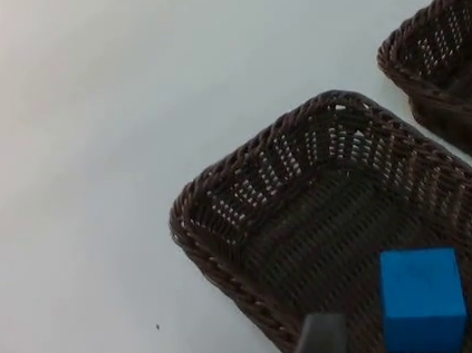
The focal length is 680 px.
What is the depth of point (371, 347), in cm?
46.3
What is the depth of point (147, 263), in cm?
53.2
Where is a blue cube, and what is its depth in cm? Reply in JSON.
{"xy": [423, 297], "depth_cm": 42.8}
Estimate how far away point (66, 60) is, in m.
0.693
